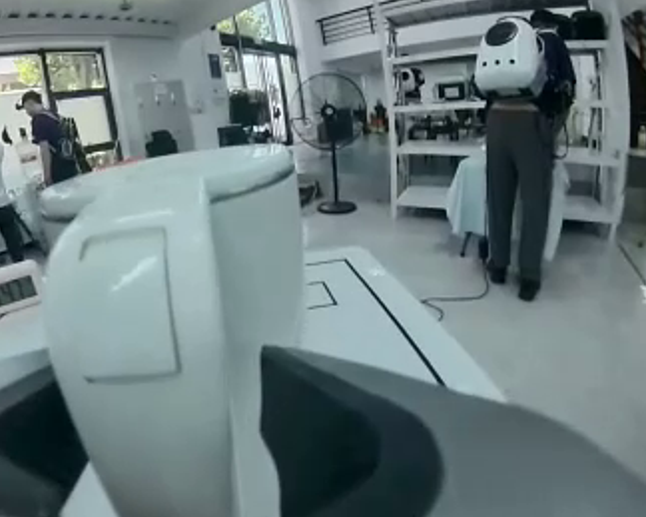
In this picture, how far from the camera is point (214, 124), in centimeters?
450 cm
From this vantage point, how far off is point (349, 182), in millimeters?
4318 mm
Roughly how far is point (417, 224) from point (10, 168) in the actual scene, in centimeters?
452 cm
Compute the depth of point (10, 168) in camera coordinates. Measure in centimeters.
214 cm
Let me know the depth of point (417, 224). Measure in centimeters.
286 cm
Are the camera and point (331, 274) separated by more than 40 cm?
Yes
